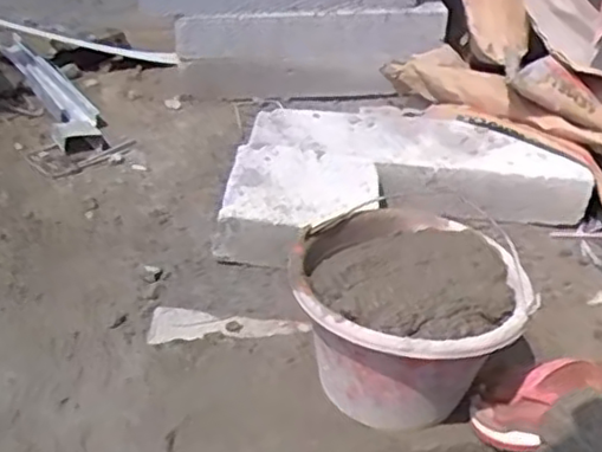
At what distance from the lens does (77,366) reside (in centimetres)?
87.5

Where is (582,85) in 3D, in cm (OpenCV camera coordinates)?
(50.7, -25.2, 139.9)

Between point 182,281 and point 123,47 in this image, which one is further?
point 123,47

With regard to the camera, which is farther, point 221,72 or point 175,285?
point 221,72

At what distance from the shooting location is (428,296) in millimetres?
770

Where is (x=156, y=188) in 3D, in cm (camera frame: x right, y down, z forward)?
(-25.7, -6.6, 136.8)

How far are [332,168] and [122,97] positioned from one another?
24.81 inches

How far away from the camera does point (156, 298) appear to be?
1.119 meters

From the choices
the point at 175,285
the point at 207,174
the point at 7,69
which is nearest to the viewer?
the point at 175,285

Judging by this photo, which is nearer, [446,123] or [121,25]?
[446,123]

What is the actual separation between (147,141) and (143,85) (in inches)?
9.55

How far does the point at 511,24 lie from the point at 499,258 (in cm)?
84.5

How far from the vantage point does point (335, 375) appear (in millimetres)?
811

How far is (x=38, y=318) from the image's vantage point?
1.063 meters

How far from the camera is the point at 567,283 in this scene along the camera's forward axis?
120.4 centimetres

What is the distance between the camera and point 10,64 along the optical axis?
5.392 feet

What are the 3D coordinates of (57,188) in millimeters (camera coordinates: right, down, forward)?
(-430, -66, 1354)

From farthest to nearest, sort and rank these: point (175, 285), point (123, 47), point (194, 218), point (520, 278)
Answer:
point (123, 47)
point (194, 218)
point (175, 285)
point (520, 278)

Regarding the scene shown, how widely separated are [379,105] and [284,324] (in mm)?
753

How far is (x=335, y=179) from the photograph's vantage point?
1225 millimetres

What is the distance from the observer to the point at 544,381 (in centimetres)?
84.1

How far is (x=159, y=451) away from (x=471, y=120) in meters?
0.902

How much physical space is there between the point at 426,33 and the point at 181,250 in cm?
80.4
